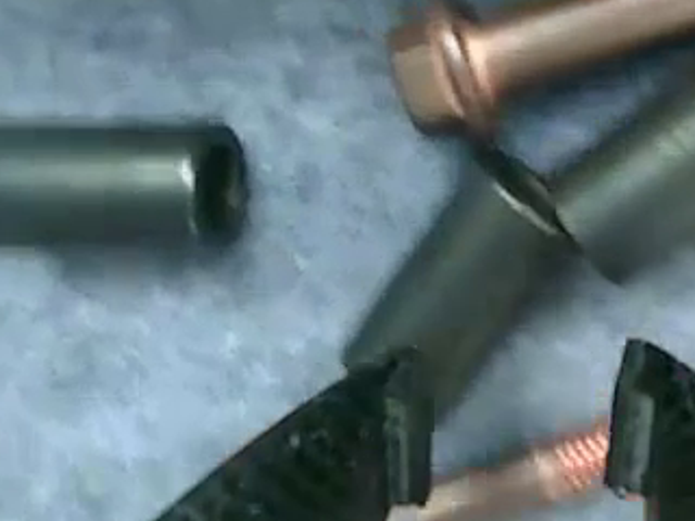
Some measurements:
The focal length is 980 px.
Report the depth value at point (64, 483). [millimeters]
167 millimeters
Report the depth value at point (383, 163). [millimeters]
135 millimeters
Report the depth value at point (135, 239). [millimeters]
133 millimeters
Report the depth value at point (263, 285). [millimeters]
147 millimeters
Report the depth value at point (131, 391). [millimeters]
158 millimeters
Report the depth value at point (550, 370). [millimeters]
140 millimeters
